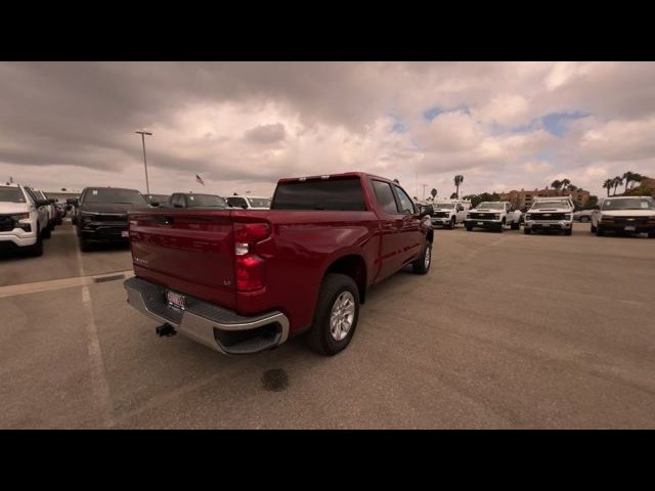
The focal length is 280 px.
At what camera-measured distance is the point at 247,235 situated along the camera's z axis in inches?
78.1

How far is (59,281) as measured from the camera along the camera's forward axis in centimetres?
545

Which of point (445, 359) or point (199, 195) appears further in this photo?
point (199, 195)

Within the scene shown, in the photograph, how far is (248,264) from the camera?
6.57ft

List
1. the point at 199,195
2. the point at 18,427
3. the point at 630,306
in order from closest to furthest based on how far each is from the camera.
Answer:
the point at 18,427
the point at 630,306
the point at 199,195

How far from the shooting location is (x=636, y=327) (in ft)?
11.8

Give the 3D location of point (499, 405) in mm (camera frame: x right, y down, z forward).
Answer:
(1338, 1242, 2191)

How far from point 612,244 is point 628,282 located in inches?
299

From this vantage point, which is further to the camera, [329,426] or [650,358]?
[650,358]

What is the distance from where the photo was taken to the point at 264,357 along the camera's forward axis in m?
2.93

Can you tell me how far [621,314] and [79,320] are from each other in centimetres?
755

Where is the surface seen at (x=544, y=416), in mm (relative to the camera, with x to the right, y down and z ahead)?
(1591, 1254, 2066)

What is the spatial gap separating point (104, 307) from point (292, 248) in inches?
149

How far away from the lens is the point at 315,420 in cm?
205

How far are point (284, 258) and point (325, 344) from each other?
110cm

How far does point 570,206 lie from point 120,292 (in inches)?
788

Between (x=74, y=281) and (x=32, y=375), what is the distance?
375 centimetres

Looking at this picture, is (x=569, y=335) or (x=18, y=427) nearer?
(x=18, y=427)

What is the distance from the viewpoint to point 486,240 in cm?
1273

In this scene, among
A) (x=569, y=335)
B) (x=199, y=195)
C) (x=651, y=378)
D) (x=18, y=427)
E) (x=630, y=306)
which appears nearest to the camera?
(x=18, y=427)

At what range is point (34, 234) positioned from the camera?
6836mm

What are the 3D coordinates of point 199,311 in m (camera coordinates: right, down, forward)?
(-0.98, 0.51, 2.17)

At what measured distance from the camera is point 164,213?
8.15 feet
